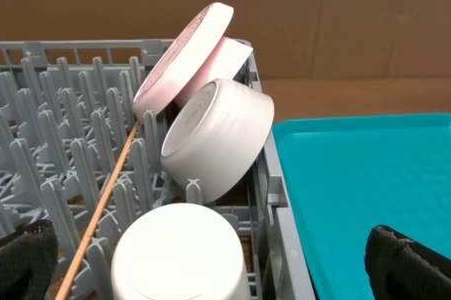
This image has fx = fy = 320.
In the direction the gripper is pointing, how far off is the cup at <178, 252>, in cm? 2.9
how far left-right is the cup at <178, 252> relative to the hand
I need it in cm. Use signs: + is right. -1.5
